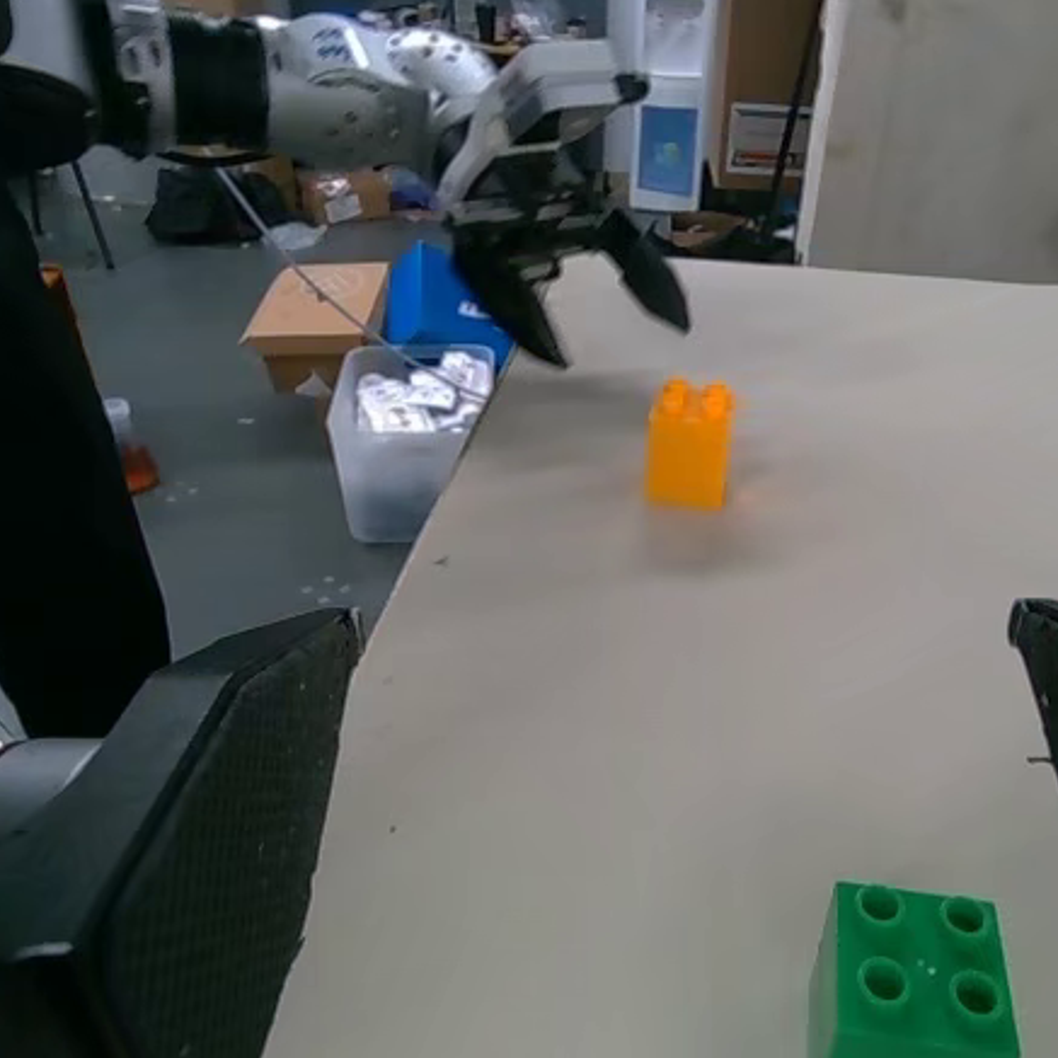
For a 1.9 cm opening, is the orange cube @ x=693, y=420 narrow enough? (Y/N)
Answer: N
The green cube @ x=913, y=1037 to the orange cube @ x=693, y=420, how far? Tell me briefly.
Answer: The 3D distance between the green cube @ x=913, y=1037 and the orange cube @ x=693, y=420 comes to 23.4 cm.
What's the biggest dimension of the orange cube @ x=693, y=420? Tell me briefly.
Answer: Physically, the orange cube @ x=693, y=420 is about 4.4 cm in length.
